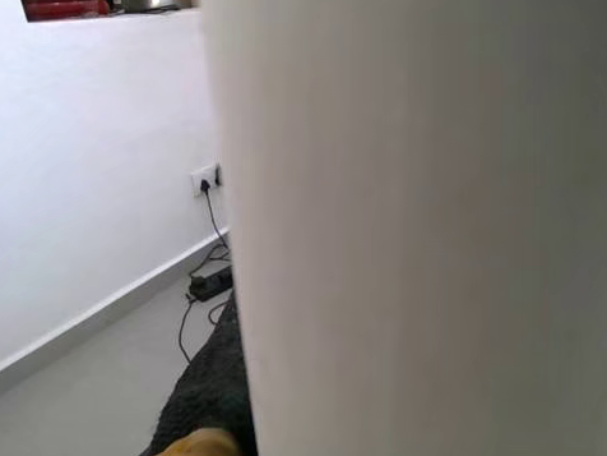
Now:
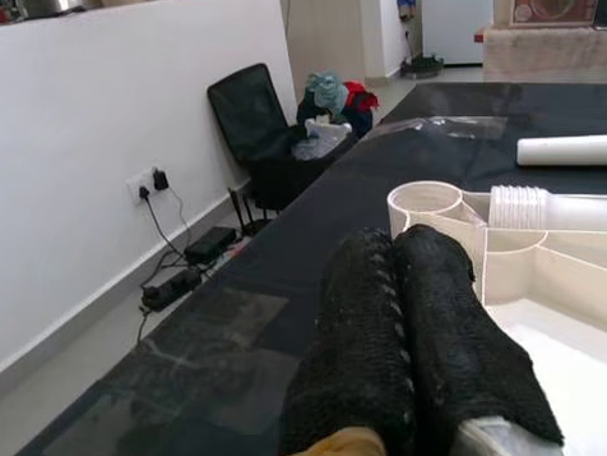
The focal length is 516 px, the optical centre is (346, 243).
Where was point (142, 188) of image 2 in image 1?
[203, 181]
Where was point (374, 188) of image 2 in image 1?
hidden
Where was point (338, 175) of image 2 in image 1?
hidden
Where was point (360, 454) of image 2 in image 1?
on the gripper
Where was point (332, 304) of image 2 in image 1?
on the gripper
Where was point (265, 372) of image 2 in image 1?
hidden
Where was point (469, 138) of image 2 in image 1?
hidden
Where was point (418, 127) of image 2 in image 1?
hidden
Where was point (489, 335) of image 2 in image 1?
on the gripper
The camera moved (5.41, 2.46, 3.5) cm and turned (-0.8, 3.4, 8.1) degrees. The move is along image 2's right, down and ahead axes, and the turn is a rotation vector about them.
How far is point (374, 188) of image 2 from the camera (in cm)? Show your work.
In image 1: hidden, so can't triangulate
Estimated depth ≈ 47.6 cm
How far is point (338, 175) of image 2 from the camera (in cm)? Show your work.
In image 1: hidden, so can't triangulate
Estimated depth ≈ 51.3 cm
